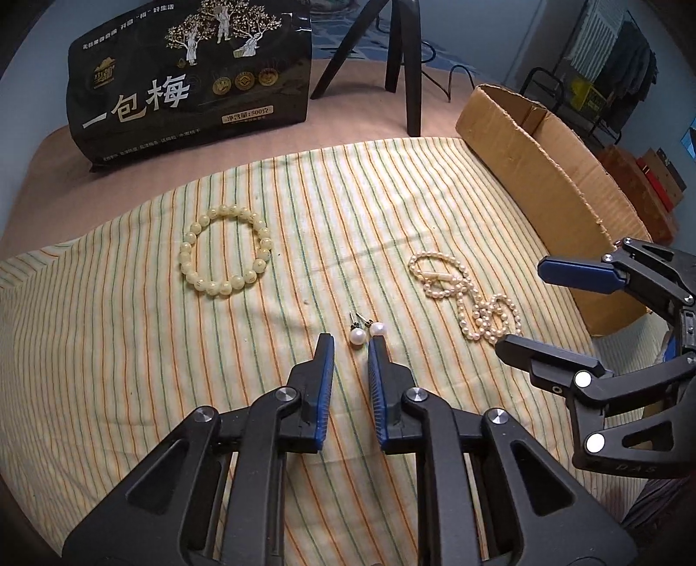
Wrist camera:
- Estimate depth: the surface at (205, 193).
- Around 16.2 cm.
- Give me the depth of the surface at (431, 110).
- Around 27.8 cm.
- What depth does the camera see the surface at (183, 208) at?
- Around 15.4 cm.
- Camera distance of the surface at (202, 81)?
- Around 15.1 cm.
- What's the length of the vector from the surface at (228, 132) to the surface at (538, 188)?
- Around 26.9 cm.
- Depth reading at the surface at (380, 198)?
- Around 17.9 cm.
